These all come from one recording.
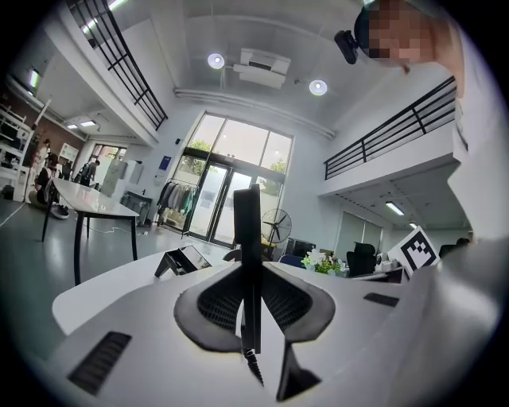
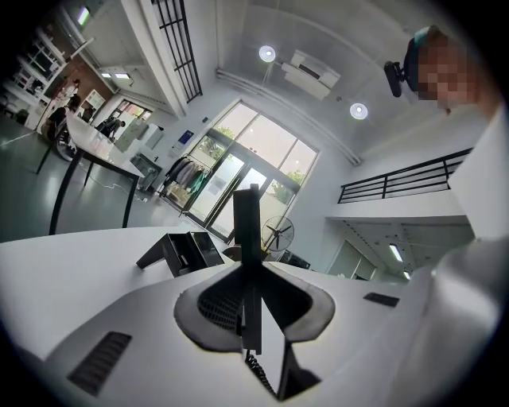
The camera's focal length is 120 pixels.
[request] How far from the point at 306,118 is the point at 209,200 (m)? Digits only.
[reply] 4.2
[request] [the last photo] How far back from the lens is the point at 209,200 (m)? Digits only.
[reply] 3.4
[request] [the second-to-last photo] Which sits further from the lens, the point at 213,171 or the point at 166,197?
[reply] point at 213,171
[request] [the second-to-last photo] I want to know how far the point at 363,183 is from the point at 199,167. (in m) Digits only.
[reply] 4.5
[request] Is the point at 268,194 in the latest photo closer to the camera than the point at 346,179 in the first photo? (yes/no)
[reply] no
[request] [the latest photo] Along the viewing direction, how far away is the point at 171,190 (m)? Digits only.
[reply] 3.3
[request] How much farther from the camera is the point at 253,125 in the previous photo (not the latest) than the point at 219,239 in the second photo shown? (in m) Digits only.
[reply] 0.8
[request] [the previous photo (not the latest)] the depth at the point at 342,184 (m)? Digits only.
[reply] 2.7
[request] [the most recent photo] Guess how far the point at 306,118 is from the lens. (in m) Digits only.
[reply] 3.4
